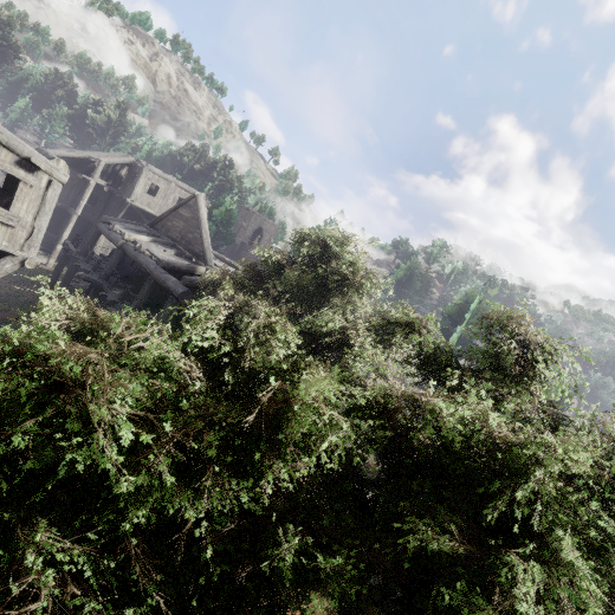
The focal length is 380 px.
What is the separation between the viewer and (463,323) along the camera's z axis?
87.9ft

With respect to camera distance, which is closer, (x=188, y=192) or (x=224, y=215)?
(x=188, y=192)

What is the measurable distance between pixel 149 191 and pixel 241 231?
19323mm

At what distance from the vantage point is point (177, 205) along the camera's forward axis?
21739mm

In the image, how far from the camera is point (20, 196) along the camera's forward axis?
35.3ft

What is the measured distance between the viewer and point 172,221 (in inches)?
863

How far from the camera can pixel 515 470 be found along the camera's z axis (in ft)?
13.0

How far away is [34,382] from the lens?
251 centimetres

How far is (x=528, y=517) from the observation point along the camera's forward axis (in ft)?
13.1

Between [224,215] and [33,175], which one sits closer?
[33,175]

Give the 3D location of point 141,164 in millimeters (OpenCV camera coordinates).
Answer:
(-12674, -10916, 28814)

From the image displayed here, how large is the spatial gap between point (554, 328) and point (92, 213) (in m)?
77.6

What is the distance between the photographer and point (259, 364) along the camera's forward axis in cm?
543

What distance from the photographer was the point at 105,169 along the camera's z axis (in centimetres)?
3478

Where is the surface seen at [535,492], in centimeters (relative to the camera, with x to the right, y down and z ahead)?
(250, 203, 417)

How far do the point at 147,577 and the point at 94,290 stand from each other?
18143 millimetres

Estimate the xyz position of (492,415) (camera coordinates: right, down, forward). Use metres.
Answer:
(2.02, 1.18, 4.13)

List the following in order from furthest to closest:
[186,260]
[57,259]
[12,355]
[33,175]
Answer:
[57,259]
[186,260]
[33,175]
[12,355]

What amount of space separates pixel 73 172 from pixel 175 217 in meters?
14.3

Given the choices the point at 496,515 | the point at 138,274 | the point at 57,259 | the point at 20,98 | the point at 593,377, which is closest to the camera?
the point at 496,515

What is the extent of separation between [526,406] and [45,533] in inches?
256

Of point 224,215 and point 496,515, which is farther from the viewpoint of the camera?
point 224,215

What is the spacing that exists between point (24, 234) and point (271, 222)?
44.5 m
